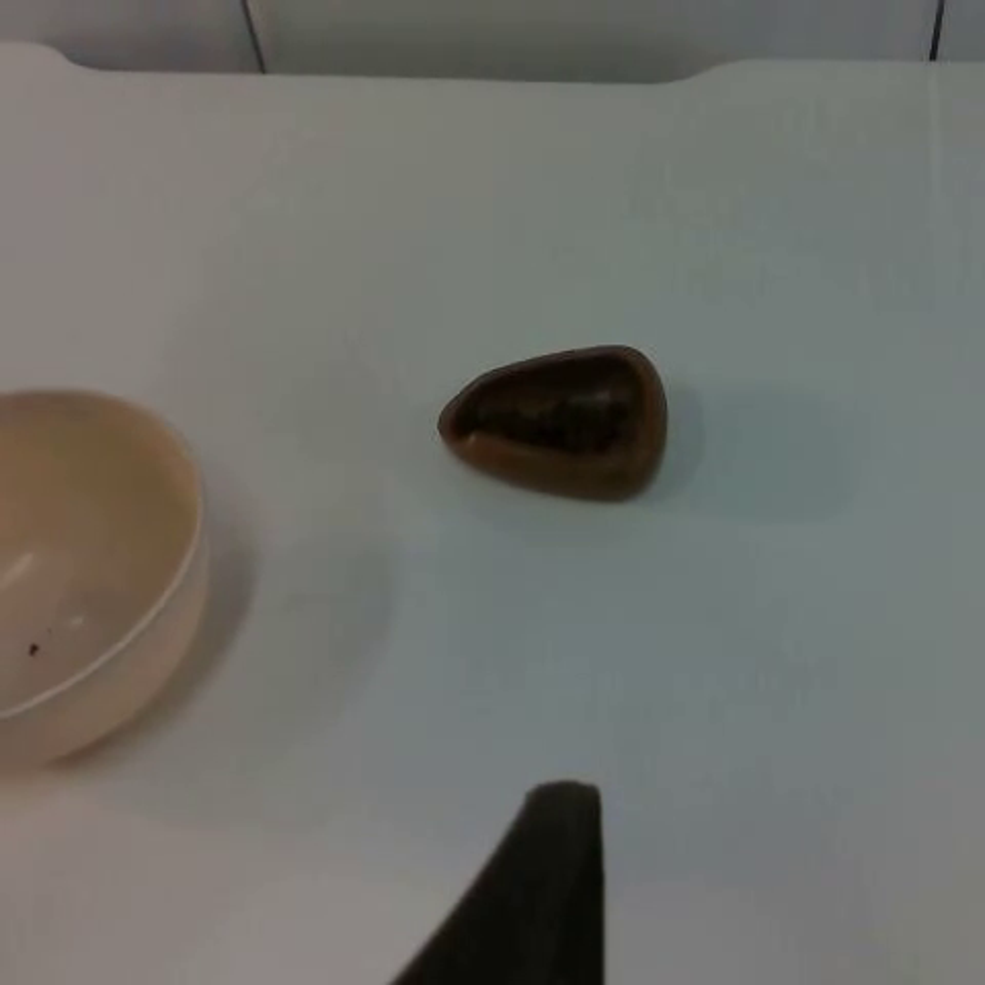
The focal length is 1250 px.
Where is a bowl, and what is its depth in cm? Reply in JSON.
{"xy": [103, 503], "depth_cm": 48.6}
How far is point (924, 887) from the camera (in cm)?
40.0
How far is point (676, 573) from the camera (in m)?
0.484
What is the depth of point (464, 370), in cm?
56.1
